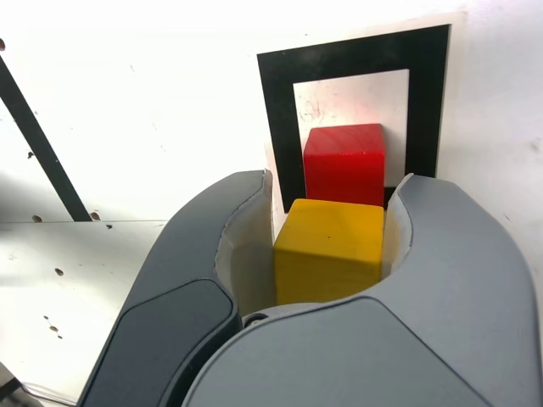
Quick one: depth of the red cube at (344, 164), in metres? Depth: 0.167m.
I'd like the distance from the camera to the straight black strip at (38, 144). Answer in metres. It's roughly 0.249m from the lens.
Depth ordering question: the surface at (440, 37) in front of the surface at (322, 127) relative to the camera? yep
Depth reading at the surface at (96, 186), in metres? Estimated at 0.260m.
Looking at this photo, what's the depth of the surface at (196, 164), in metres? Approximately 0.230m.
